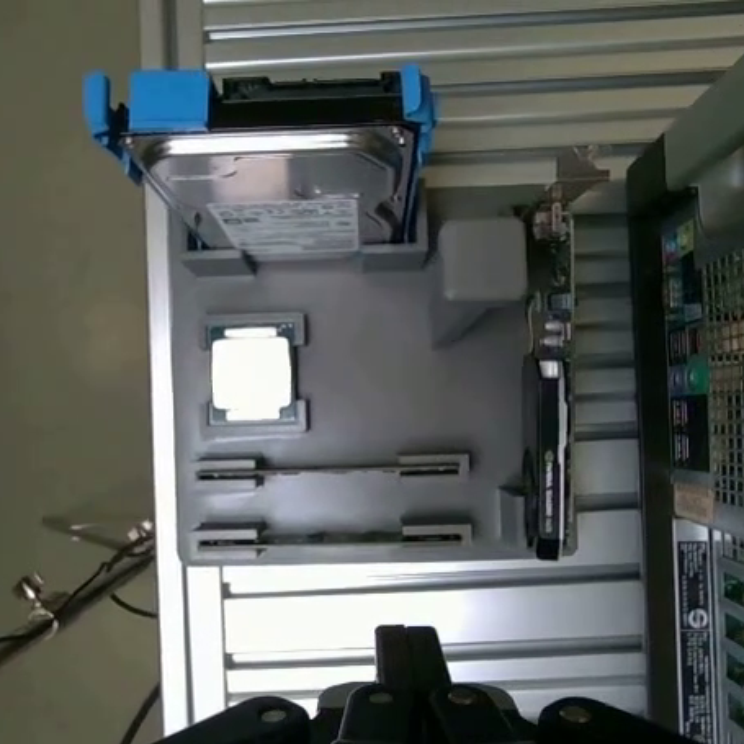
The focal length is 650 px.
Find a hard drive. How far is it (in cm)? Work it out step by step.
Position in the image: (267, 167)
Edge pixels: (125, 164), (423, 160)
Apparent size = √((423 - 125)² + (164 - 160)²) = 298 px
Physical size ≈ 10.8 cm
Depth = focal length · physical size / apparent size = 650 · 10.8 / 298 = 23.6 cm
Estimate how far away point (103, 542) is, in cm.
119.7
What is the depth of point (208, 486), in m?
0.336
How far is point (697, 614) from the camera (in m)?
0.336
